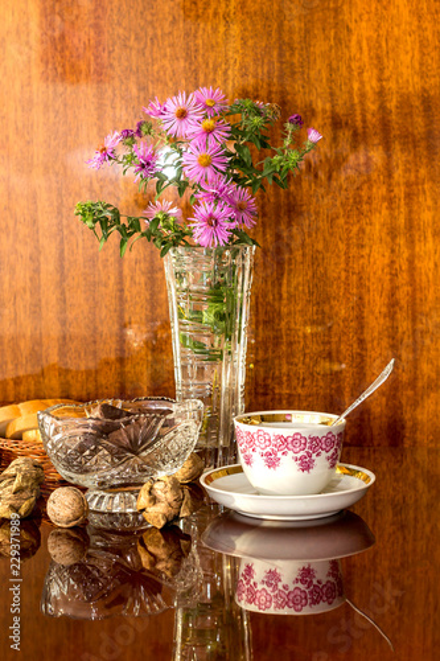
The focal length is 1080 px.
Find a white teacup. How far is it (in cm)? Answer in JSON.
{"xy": [288, 451], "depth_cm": 85.9}
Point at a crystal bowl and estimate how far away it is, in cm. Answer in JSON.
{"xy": [119, 444], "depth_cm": 89.8}
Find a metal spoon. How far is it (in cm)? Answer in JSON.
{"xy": [367, 391], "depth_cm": 93.2}
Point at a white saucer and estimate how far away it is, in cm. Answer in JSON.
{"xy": [287, 505], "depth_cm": 85.1}
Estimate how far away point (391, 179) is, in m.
1.20
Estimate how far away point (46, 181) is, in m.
1.26
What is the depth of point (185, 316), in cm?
105.1
